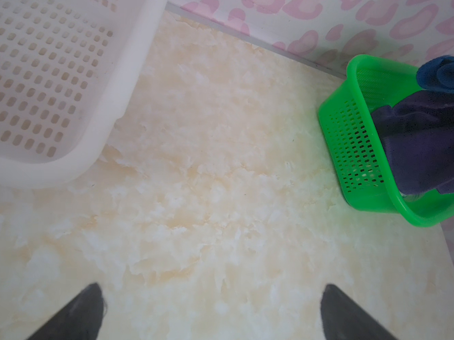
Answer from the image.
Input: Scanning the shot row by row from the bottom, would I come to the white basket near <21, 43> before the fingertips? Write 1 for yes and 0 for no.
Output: 0
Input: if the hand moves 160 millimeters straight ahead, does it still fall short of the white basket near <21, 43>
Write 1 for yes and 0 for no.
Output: 1
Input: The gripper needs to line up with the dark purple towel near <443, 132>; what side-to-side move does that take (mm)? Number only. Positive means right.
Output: 342
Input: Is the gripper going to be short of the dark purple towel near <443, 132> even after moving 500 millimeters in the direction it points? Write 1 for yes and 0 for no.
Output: 0
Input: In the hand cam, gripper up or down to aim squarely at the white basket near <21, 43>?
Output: up
